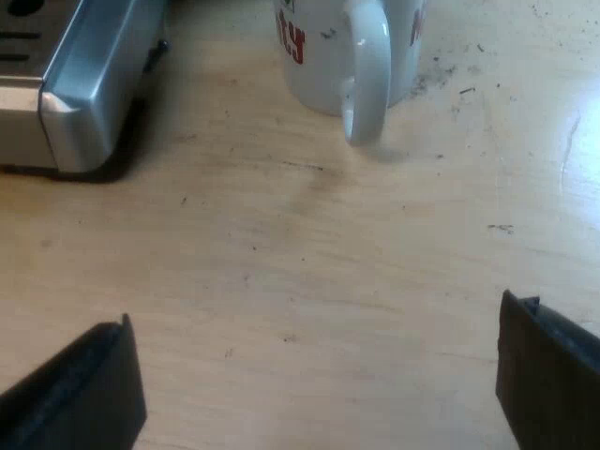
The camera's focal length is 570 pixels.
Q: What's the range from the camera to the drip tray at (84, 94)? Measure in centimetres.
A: approximately 28.0 centimetres
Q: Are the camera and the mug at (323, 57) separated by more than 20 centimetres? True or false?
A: true
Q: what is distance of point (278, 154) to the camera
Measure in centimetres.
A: approximately 32.1 centimetres
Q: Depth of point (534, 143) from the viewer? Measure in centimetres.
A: approximately 31.8 centimetres
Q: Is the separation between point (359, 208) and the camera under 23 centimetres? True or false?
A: false
